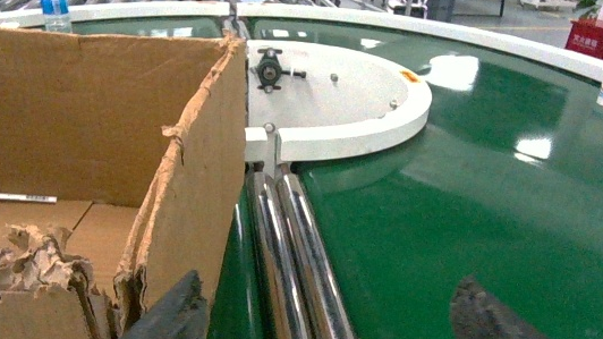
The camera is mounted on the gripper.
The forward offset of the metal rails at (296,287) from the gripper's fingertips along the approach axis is 244 mm.
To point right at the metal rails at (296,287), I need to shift 2 mm left and 228 mm down.
